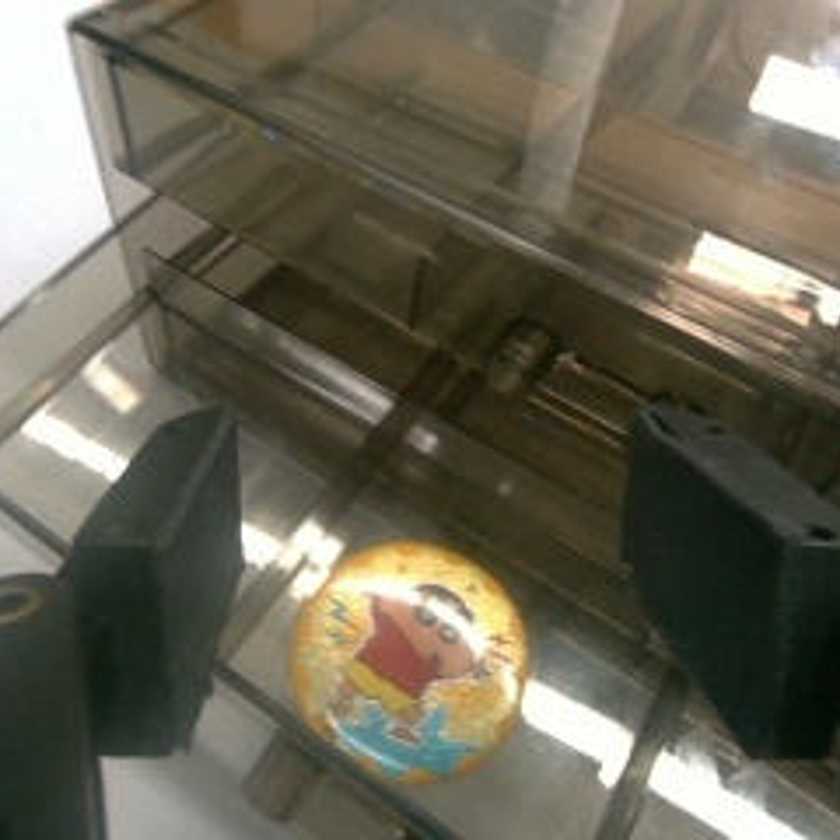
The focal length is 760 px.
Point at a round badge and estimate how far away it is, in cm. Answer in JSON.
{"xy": [411, 638], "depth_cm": 13.8}
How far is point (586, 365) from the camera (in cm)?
12.2
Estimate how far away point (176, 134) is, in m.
0.147
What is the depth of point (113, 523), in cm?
7.0
